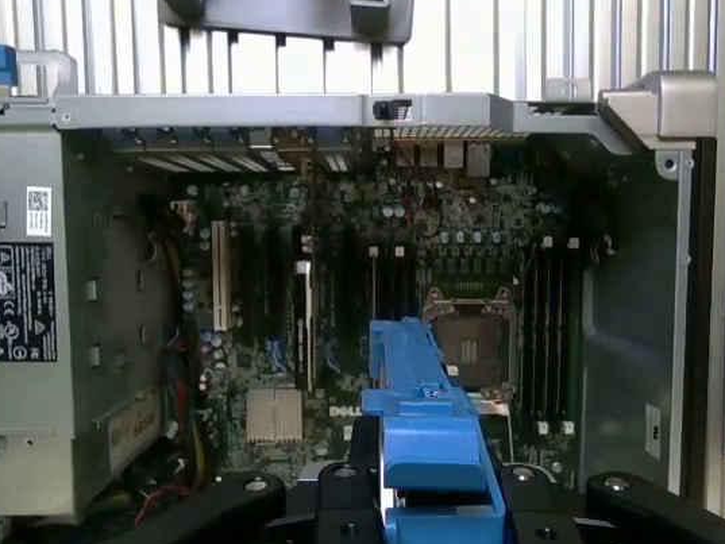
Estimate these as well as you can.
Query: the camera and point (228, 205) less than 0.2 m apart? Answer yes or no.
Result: No.
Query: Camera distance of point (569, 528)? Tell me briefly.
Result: The camera sees point (569, 528) at a depth of 0.095 m.
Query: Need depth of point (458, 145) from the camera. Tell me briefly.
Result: The z-distance from the camera to point (458, 145) is 0.394 m.
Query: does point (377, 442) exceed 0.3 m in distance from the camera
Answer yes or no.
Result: No.
